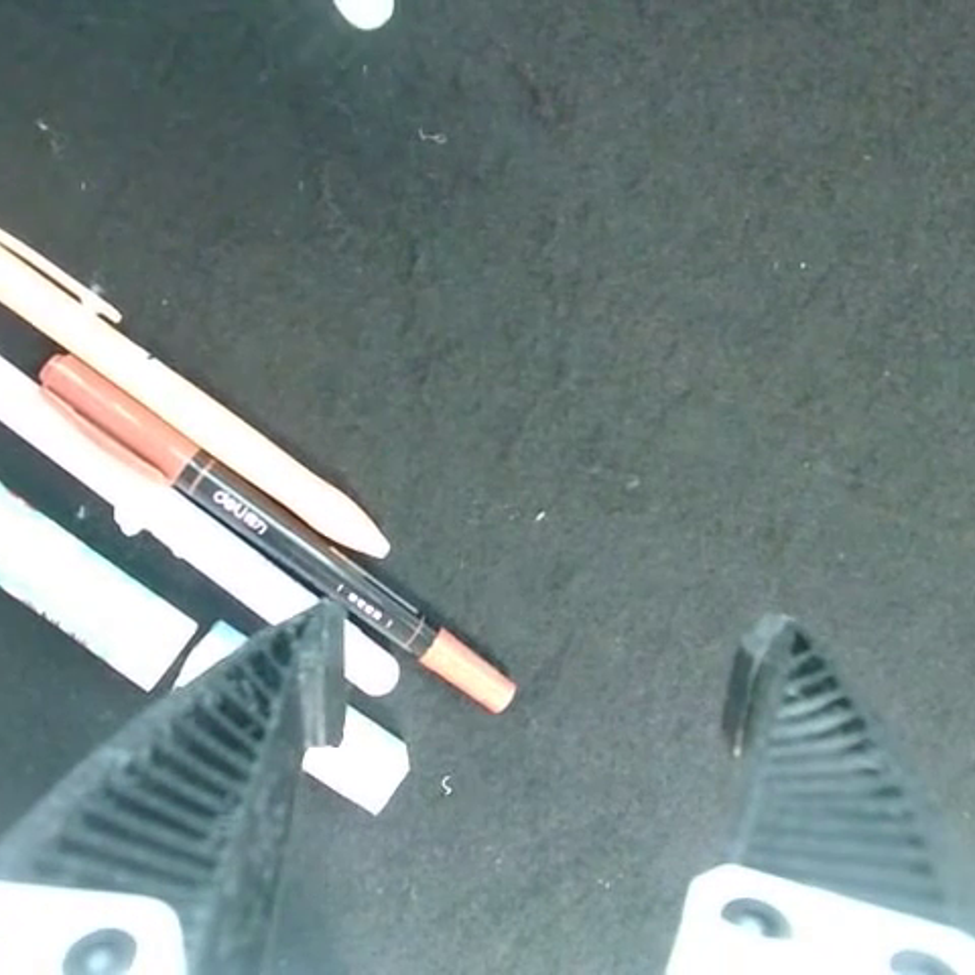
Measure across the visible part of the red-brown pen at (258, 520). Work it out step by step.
Real size ≈ 14.6 cm
Endpoints: (45, 364), (508, 704)
Size in pixels = √((508 − 45)² + (704 − 364)²) = 574 px
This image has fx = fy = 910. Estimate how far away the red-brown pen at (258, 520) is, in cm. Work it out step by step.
Depth = focal length × real size ÷ size in pixels = 910 × 14.6 ÷ 574 = 23.1 cm
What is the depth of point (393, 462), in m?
0.241
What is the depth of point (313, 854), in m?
0.250
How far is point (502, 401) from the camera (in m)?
0.242
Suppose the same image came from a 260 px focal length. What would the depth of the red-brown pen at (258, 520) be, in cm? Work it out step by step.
Depth = focal length × real size ÷ size in pixels = 260 × 14.6 ÷ 574 = 6.6 cm
